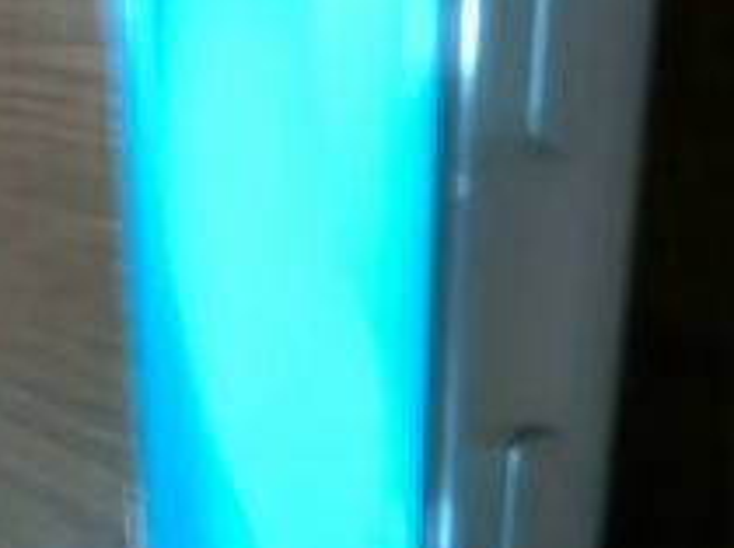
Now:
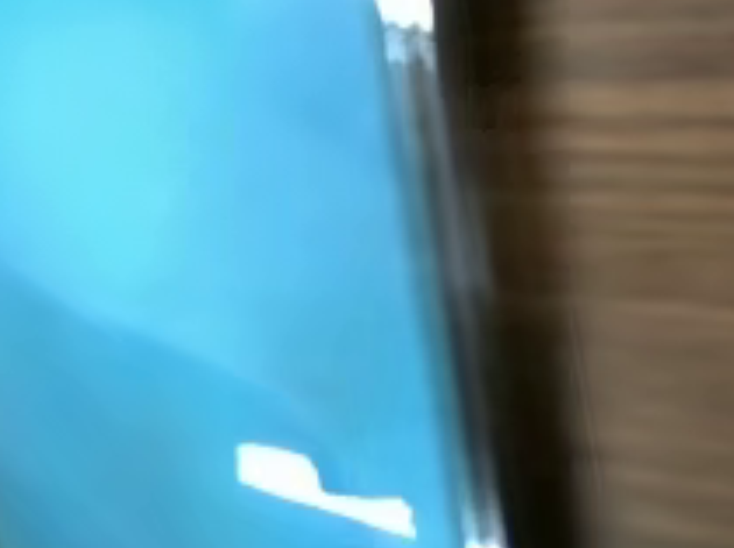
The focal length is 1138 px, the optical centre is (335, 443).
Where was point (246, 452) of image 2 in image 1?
moved
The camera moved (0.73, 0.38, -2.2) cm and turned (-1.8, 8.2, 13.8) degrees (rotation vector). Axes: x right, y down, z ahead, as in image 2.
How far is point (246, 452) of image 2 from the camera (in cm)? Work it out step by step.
Match in image 1: it moved, so can't triangulate
Depth by eye ~ 10.4 cm
